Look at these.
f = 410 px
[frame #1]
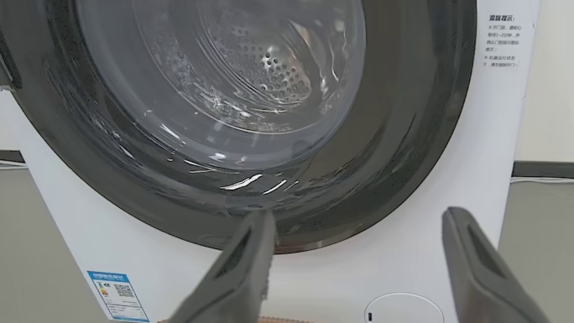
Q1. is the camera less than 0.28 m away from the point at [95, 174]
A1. no

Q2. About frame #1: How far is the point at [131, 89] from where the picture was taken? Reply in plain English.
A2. The z-distance from the camera to the point at [131, 89] is 0.504 m.

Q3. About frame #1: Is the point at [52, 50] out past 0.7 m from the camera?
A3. no

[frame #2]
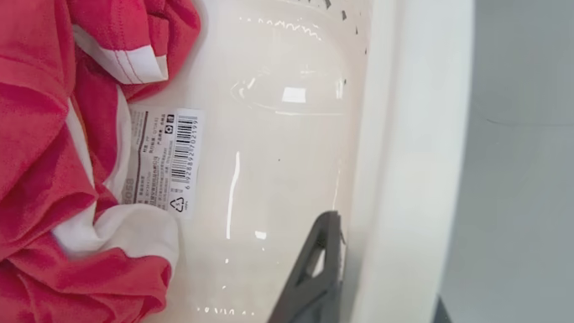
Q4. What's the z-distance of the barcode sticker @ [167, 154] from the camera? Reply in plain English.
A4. The barcode sticker @ [167, 154] lies at roughly 0.214 m from the camera.

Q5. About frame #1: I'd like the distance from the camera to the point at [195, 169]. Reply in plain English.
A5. The camera sees the point at [195, 169] at a depth of 0.511 m.

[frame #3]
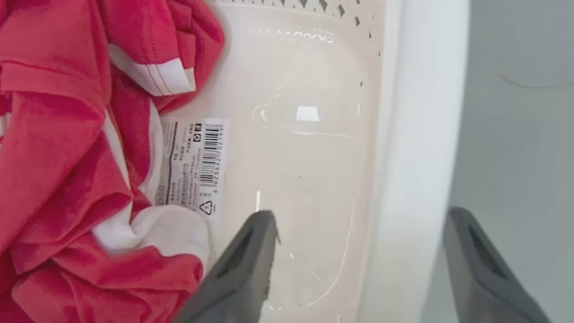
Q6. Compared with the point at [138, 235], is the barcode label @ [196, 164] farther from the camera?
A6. yes

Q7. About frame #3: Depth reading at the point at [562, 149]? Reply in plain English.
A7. From the lens, the point at [562, 149] is about 0.186 m away.

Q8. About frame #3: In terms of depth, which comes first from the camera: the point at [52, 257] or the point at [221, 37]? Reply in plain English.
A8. Of the point at [52, 257] and the point at [221, 37], the camera is closer to the point at [52, 257].

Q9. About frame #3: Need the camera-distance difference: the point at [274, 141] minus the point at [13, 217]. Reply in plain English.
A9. The additional distance from the camera to the point at [274, 141], beyond the point at [13, 217], is 0.037 m.

